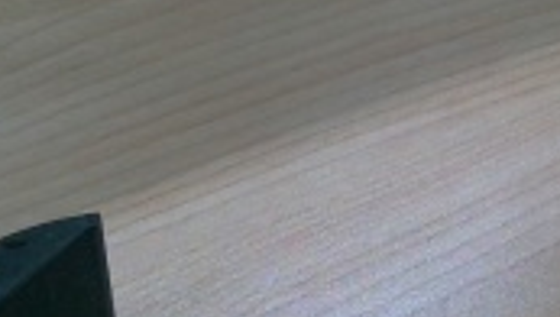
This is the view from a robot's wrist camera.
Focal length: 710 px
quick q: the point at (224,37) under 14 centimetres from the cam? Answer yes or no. No.
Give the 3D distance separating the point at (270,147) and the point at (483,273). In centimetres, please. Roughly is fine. 6
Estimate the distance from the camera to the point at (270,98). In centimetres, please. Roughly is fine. 20
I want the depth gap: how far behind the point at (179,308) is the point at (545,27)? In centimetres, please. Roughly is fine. 7
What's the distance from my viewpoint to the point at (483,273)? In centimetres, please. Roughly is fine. 15
